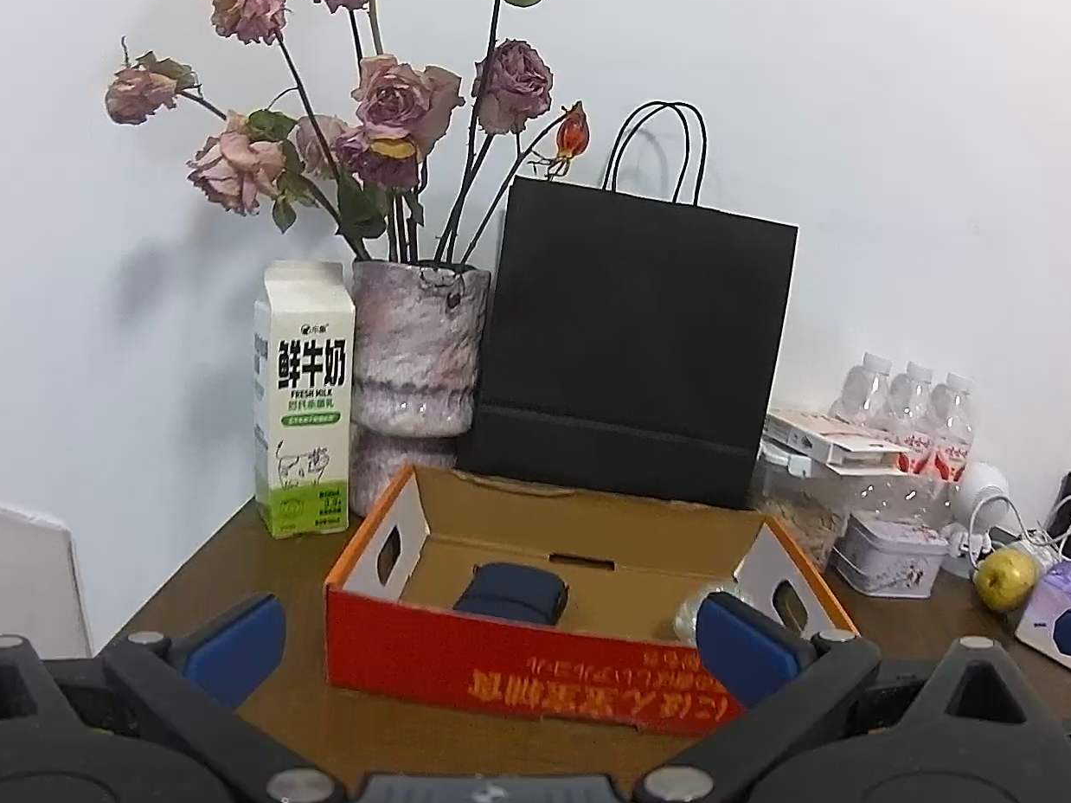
### Would tapping the milk carton at [304, 313] from the right move it closer to the middle of the image?
1: no
2: yes
1

### Does the milk carton at [304, 313] appear somewhere other than left of the photo's centre?
1: yes
2: no
2

